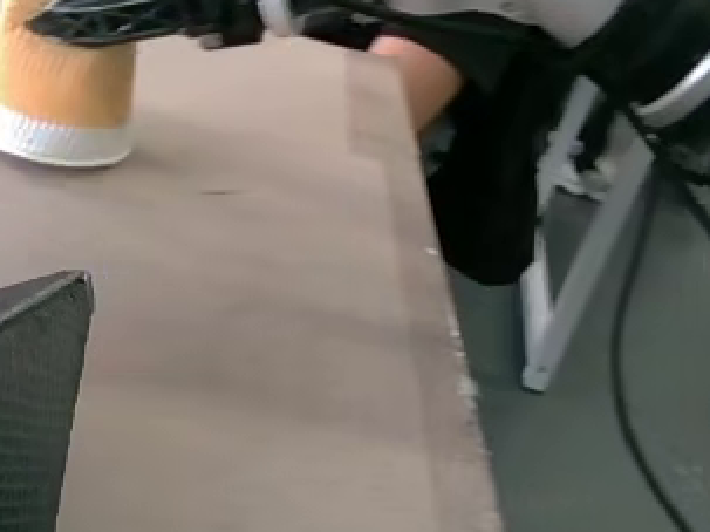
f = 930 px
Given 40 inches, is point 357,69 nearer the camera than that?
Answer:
yes
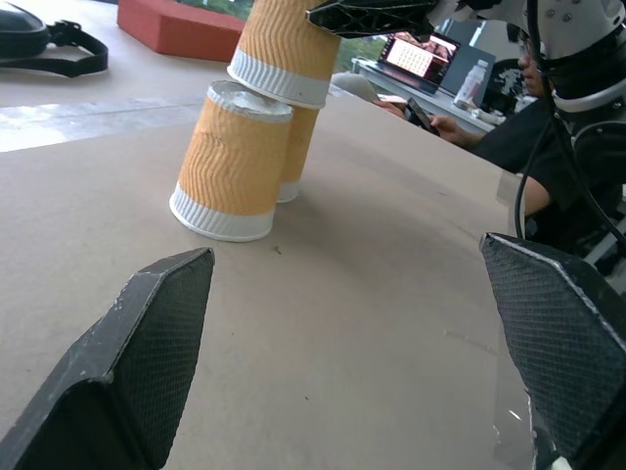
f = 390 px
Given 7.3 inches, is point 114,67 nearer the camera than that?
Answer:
no
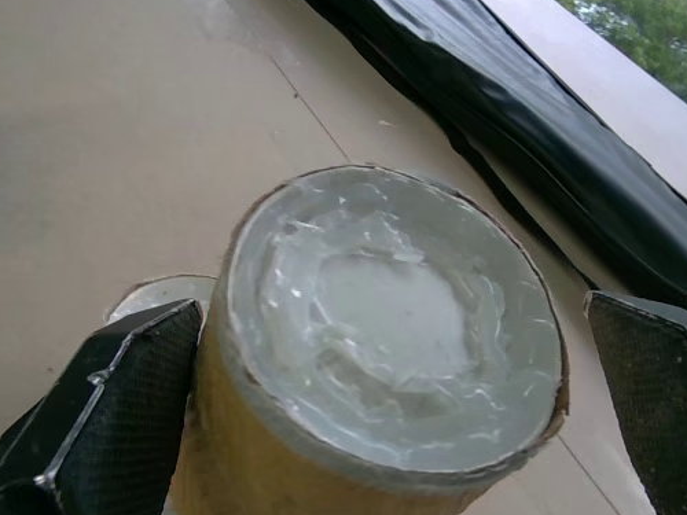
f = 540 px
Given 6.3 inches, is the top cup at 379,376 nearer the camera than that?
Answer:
yes
